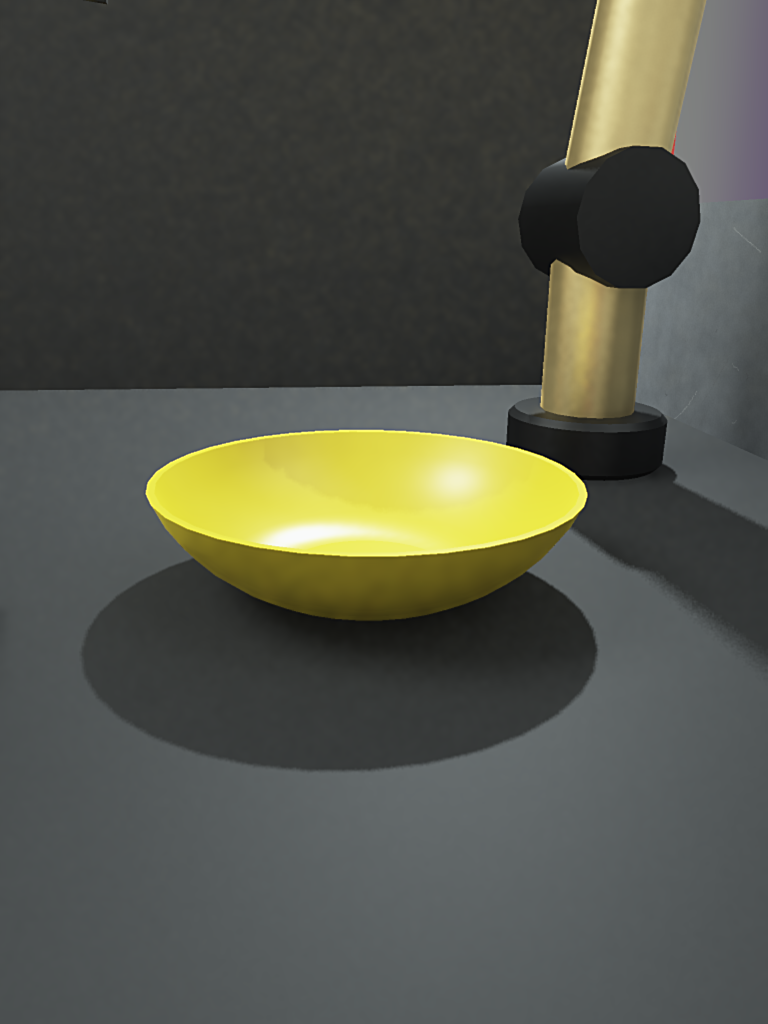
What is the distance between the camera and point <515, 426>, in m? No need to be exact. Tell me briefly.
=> The image puts point <515, 426> at a depth of 0.53 meters.
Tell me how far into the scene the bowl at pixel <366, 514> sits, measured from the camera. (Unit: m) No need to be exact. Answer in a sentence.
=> Relative to the camera, the bowl at pixel <366, 514> sits at a depth of 0.41 meters.
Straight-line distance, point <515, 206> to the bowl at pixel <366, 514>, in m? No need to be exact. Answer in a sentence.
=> The segment joining point <515, 206> and the bowl at pixel <366, 514> has a length of 0.53 meters.
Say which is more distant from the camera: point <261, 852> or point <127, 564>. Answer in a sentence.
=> Checking point <261, 852> against point <127, 564>, the farther from the camera turns out to be point <127, 564>.
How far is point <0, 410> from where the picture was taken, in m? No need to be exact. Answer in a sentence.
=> The estimated depth of point <0, 410> from the camera is 0.68 meters.
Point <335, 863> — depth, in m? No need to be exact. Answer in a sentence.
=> The estimated depth of point <335, 863> from the camera is 0.20 meters.
